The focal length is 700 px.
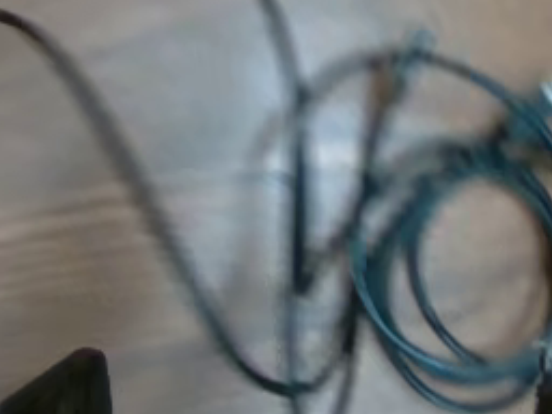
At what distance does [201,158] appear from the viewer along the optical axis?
0.315 metres

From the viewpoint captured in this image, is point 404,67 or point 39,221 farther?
point 404,67

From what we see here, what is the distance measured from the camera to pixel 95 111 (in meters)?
0.309

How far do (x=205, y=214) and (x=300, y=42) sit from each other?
0.090m

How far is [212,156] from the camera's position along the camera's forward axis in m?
0.316

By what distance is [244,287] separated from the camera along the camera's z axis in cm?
31.7

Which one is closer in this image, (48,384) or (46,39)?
(48,384)

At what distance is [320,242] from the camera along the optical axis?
322 mm

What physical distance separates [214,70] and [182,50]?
1.7cm

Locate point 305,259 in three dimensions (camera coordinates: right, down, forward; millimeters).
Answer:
(14, 23, 321)

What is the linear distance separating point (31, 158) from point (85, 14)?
0.220 ft

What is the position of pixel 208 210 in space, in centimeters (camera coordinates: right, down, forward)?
(-2.9, 0.1, 31.5)

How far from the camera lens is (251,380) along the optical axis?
317 millimetres

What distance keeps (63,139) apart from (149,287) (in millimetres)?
74

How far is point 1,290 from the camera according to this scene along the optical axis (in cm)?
30.4

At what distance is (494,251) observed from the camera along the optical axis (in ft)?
1.092

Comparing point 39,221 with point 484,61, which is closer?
point 39,221

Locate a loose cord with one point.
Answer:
(121,164)
